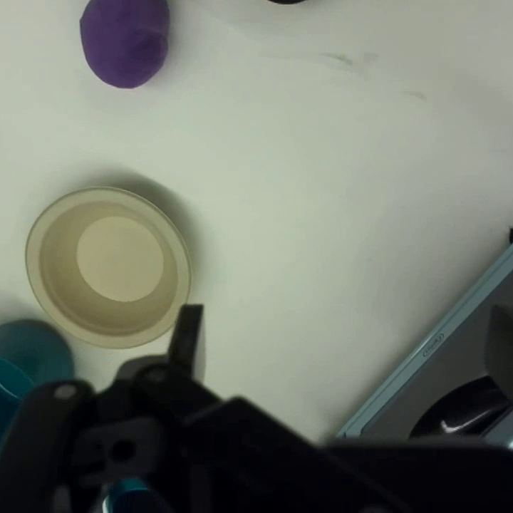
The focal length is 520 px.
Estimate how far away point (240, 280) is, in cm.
51.0
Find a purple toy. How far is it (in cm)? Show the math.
Pixel: (122, 23)
Opposite edges: (82, 44), (167, 44)
Apparent size = 167 − 82 = 85 px
Real size ≈ 6.6 cm
Distance = focal length × real size ÷ apparent size = 520 × 6.6 ÷ 85 = 40.4 cm
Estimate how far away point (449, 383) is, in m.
0.401
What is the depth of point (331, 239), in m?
0.486
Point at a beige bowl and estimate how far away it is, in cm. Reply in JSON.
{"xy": [107, 251], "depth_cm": 51.6}
